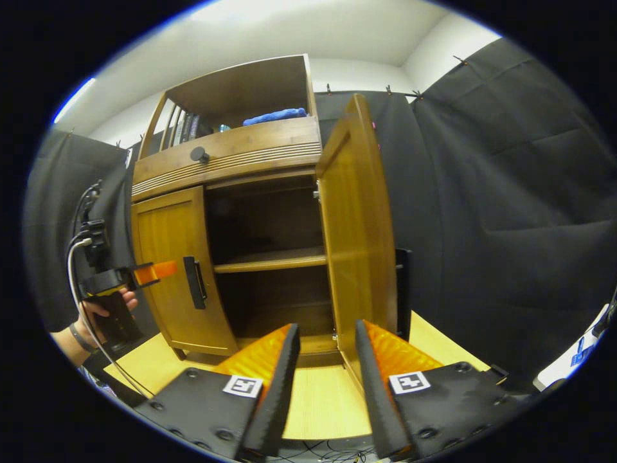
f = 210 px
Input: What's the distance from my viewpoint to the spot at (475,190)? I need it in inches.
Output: About 28.1 in.
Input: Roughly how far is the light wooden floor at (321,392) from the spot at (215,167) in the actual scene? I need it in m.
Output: 0.696 m
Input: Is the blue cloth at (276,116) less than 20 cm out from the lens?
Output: no
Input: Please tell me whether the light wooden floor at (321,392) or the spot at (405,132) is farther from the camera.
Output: The spot at (405,132) is farther.
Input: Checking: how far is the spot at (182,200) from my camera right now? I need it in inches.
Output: Around 17.3 in.
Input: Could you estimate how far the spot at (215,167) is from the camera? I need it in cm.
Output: I'd estimate 44.0 cm.
